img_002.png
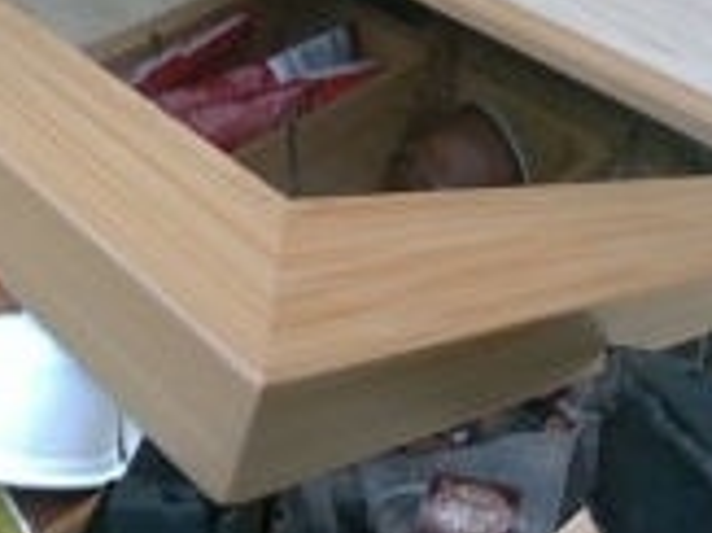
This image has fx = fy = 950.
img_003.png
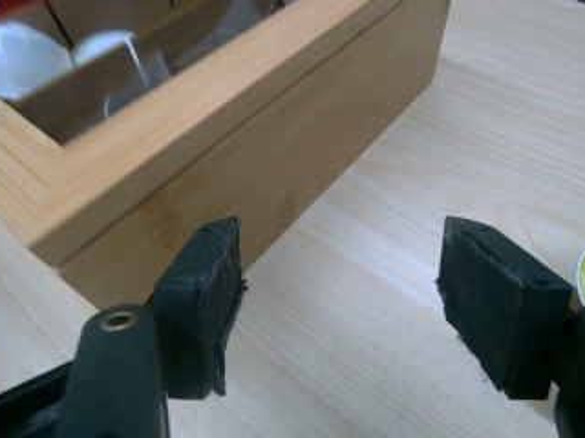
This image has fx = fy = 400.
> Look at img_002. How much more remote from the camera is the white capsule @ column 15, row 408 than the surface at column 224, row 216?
~11.9 centimetres
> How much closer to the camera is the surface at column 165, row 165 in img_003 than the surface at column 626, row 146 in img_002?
16.3 centimetres
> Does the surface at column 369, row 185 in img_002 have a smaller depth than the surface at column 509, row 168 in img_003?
No
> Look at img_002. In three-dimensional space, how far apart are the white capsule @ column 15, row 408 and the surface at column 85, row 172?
~13.5 centimetres
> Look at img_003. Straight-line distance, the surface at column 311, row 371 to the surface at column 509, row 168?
~14.9 centimetres
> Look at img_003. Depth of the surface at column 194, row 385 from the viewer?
~7.3 centimetres
